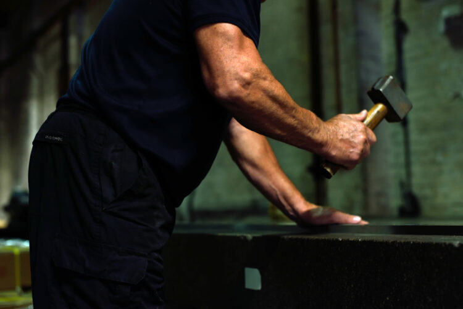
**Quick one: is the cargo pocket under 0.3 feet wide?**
No

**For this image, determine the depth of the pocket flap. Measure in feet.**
4.6

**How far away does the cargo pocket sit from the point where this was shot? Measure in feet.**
4.6

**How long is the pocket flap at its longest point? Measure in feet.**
0.7

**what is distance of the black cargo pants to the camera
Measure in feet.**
4.7

